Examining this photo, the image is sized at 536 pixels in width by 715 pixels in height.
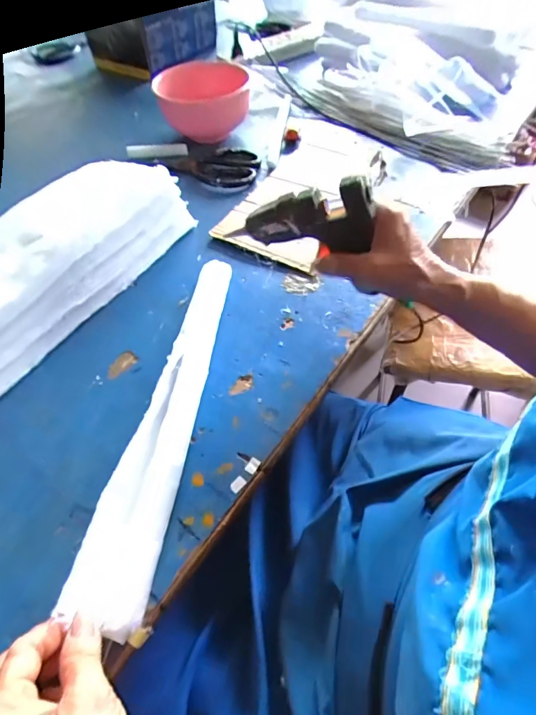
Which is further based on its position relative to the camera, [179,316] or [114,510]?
[179,316]

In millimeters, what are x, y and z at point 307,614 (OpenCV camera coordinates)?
(31, 206, 319)

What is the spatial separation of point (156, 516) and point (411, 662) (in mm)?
180

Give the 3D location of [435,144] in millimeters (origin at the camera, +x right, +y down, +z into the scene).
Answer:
(246, -312, 584)

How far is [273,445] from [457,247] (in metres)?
0.675

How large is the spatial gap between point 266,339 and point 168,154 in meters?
0.403

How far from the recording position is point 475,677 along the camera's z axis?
0.150 m

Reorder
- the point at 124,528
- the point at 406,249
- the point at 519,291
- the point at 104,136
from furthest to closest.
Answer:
the point at 519,291, the point at 104,136, the point at 406,249, the point at 124,528

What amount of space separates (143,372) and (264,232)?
17.5 centimetres

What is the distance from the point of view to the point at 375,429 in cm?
44.7

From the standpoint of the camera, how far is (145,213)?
445 millimetres

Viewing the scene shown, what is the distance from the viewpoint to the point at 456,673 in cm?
15.6

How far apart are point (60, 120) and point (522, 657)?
94.9 centimetres

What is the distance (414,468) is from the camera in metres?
0.372

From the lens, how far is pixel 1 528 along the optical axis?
302mm

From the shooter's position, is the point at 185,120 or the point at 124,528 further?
the point at 185,120

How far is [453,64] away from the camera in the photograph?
1.772 ft

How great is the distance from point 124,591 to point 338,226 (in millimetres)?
306

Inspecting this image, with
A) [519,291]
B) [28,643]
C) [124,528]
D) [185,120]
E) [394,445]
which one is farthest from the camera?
[519,291]

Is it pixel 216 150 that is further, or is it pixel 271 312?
pixel 216 150

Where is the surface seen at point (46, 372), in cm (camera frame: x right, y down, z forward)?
(-21.3, 1.4, 38.2)

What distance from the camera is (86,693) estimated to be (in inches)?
7.70

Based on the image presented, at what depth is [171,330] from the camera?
412 mm
